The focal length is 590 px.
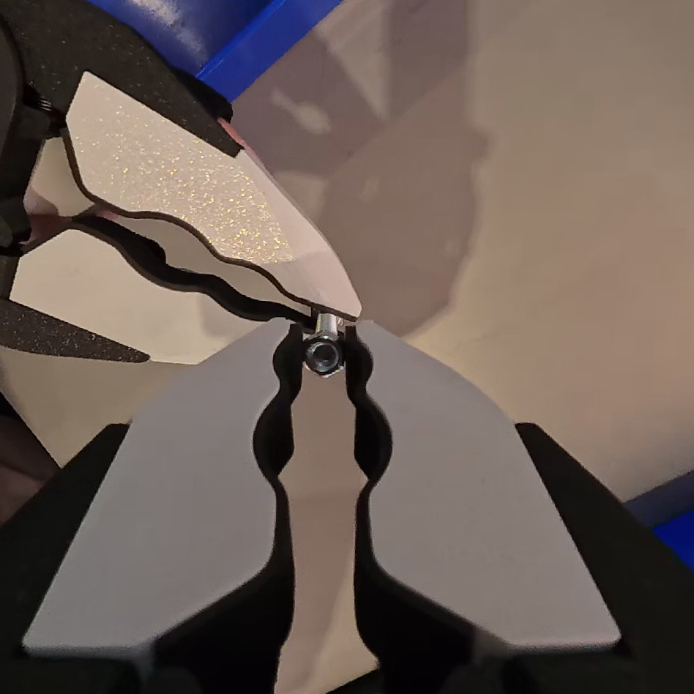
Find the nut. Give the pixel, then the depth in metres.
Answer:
[323,355], 0.142 metres

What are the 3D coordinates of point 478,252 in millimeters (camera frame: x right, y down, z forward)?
(90, -65, 410)

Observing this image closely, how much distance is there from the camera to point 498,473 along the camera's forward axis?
0.285 ft

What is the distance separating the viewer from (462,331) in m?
0.422

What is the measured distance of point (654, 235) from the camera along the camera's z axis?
397mm

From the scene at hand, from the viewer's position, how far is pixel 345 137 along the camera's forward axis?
1.325 ft

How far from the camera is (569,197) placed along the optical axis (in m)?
0.397

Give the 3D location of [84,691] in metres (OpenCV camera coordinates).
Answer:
(-0.027, 0.035, 0.058)

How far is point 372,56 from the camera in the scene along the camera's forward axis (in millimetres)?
392

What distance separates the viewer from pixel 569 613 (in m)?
0.067

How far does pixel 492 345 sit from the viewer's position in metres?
0.422
